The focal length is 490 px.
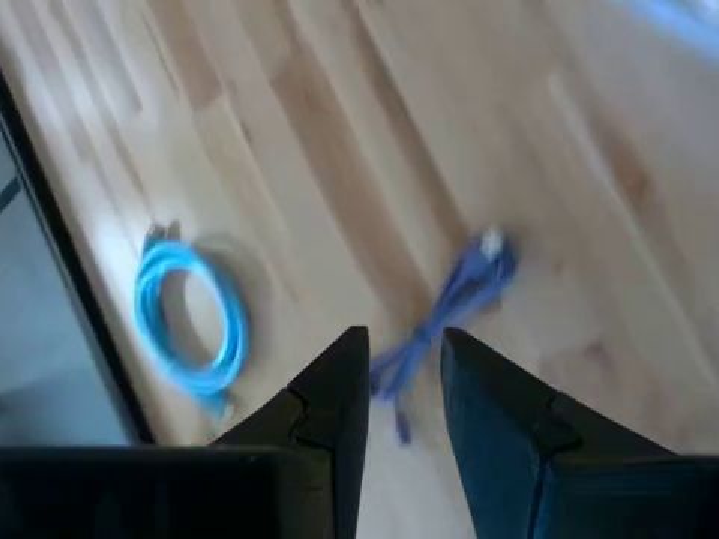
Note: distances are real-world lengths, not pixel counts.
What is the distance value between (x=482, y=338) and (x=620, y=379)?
0.085 meters

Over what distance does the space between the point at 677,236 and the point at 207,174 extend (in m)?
0.353

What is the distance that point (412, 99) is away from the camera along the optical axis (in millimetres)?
325

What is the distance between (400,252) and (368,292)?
0.040 metres

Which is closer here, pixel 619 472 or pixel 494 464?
pixel 619 472

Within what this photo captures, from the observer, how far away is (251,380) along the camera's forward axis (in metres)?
0.437

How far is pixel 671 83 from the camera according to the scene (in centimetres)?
25.2

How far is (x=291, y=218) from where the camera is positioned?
1.276 ft

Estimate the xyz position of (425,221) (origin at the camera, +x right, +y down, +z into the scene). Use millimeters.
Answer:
(45, -33, 333)

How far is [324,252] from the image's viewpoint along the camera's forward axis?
1.240 ft

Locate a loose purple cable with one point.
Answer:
(442, 325)

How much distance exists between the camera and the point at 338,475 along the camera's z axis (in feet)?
0.204

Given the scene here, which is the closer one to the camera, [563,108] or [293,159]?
[563,108]

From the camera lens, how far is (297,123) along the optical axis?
37.2cm

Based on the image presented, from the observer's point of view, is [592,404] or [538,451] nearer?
[538,451]

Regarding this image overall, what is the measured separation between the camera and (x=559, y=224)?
0.953 ft

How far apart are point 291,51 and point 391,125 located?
4.00 inches

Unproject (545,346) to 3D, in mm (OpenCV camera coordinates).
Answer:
(117, 48, 305)
